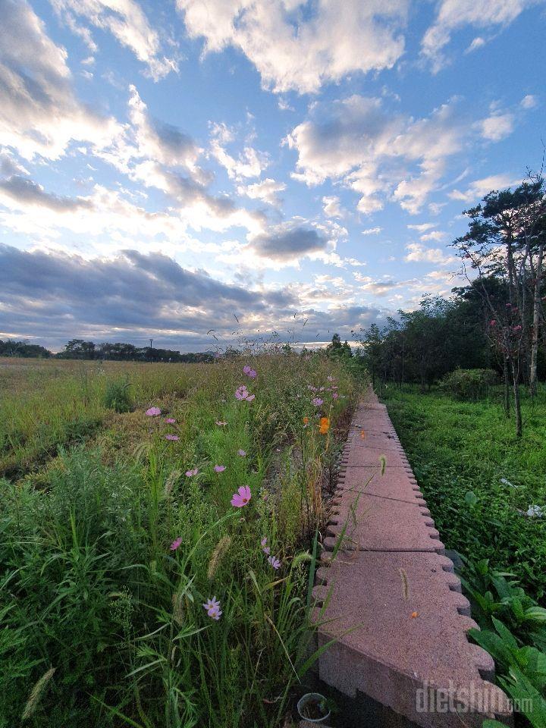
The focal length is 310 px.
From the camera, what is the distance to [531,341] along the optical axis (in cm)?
596

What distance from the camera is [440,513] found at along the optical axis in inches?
102

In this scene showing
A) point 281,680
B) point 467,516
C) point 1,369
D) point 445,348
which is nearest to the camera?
point 281,680

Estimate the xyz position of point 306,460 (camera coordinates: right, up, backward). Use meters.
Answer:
(0.22, -0.62, -2.01)

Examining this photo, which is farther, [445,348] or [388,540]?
[445,348]

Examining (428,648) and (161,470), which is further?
(161,470)

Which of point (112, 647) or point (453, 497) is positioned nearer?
point (112, 647)

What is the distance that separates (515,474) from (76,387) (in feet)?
22.0

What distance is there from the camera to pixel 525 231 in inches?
412

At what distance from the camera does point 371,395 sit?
8.46 meters

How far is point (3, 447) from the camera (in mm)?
3428

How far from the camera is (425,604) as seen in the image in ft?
4.09

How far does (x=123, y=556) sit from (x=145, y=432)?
224 cm

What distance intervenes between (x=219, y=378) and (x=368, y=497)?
114 inches

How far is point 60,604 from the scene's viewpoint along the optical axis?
1021 millimetres

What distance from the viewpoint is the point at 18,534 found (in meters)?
1.17

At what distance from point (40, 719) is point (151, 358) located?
23.9m

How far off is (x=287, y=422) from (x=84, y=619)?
1548 millimetres

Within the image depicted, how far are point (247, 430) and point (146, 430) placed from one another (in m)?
1.61

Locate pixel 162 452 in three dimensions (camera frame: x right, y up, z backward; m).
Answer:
(-0.72, -0.58, -2.05)

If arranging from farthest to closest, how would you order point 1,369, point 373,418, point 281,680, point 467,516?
point 1,369, point 373,418, point 467,516, point 281,680

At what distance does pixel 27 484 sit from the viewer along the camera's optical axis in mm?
1311

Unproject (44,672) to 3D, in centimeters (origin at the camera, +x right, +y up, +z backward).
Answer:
(-68, -92, -94)
